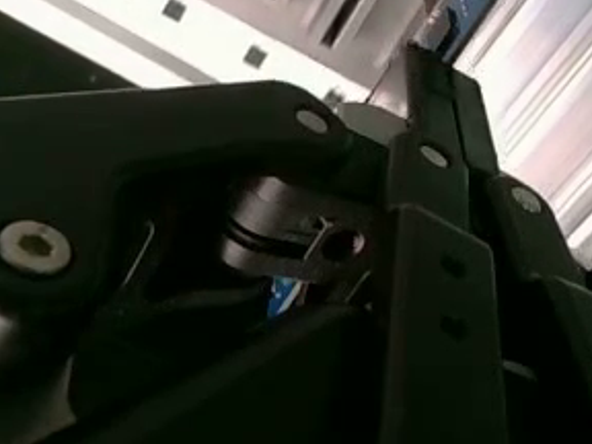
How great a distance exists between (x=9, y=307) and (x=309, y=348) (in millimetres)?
29

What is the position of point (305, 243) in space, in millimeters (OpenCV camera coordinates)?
(2, 3, 117)

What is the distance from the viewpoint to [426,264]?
95 millimetres

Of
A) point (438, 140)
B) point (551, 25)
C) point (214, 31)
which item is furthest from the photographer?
point (214, 31)

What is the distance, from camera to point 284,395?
0.08 m

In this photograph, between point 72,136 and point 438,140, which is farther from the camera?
point 438,140

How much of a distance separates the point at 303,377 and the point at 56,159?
3.4cm

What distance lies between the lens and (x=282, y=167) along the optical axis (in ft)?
0.36

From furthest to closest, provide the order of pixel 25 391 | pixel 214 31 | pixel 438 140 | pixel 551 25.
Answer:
pixel 214 31
pixel 551 25
pixel 438 140
pixel 25 391

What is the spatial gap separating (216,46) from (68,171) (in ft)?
0.92

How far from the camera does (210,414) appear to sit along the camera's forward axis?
0.242 ft

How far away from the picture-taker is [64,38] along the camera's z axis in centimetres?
36.1

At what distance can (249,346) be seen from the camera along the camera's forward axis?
83mm

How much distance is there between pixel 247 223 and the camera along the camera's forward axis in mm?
114

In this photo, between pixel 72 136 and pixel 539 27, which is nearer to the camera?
pixel 72 136

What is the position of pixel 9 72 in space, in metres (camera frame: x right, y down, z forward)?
(-0.431, -0.227, 1.258)

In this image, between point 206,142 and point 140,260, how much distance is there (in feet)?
0.06

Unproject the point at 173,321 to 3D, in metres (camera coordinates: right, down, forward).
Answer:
(-0.015, 0.012, 0.102)

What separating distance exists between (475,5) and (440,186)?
0.210 ft

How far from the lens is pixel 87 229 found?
0.08m

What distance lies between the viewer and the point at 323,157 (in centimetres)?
11.3

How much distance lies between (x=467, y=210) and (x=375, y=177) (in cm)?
1.5

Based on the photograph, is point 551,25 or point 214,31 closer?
point 551,25
